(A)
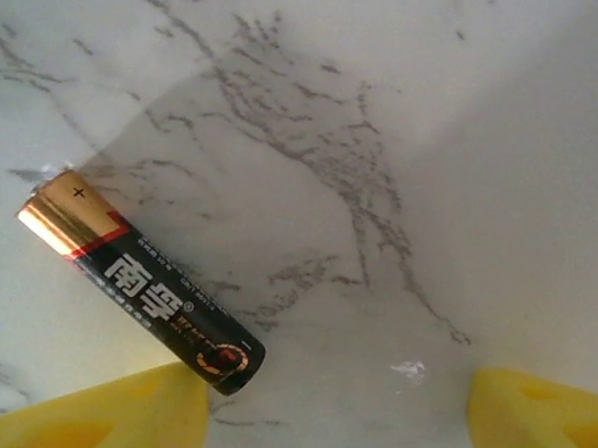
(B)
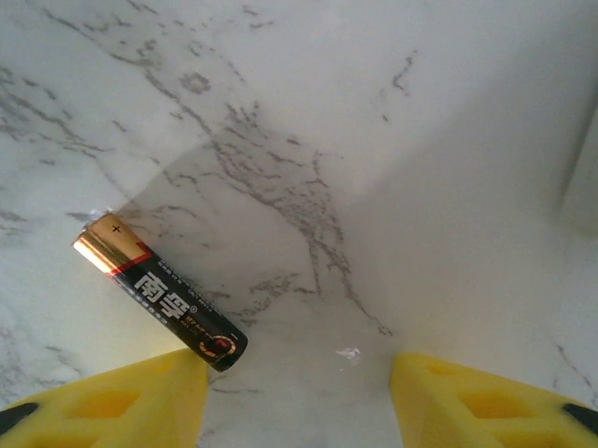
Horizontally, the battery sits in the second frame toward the left.
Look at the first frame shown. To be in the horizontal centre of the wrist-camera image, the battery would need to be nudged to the right.
